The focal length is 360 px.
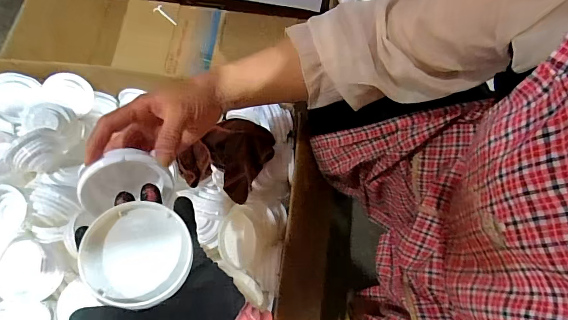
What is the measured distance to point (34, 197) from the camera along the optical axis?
1.759 feet

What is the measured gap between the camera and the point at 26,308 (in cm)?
50.1

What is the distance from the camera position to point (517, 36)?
262 mm

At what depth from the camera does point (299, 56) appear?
40.2 centimetres

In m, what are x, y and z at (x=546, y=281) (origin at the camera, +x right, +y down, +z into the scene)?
(0.184, 0.085, 0.251)

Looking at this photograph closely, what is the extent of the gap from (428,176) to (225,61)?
73.1 cm

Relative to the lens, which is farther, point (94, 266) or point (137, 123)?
point (137, 123)

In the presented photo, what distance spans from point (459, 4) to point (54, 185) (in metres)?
0.613

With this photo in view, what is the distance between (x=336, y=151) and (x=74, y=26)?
0.925 meters

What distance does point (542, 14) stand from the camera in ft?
0.786

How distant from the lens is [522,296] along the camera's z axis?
0.893 feet

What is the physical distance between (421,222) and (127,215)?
34.4 centimetres

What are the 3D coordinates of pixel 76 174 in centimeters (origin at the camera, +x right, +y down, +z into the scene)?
(-34.4, 2.5, 59.5)

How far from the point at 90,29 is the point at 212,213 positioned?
0.833 metres

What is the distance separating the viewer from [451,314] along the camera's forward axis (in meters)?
0.395

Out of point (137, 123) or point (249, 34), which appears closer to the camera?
point (137, 123)

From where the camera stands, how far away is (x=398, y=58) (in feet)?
1.266

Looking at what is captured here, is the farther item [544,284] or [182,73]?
[182,73]

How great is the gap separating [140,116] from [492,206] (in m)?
0.328

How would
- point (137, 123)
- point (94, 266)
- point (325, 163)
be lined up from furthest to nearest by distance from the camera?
point (325, 163) > point (137, 123) > point (94, 266)

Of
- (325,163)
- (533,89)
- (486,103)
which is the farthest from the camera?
(325,163)

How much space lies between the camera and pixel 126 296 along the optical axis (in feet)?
0.965

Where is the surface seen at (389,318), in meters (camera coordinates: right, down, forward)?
(0.133, 0.198, 0.450)
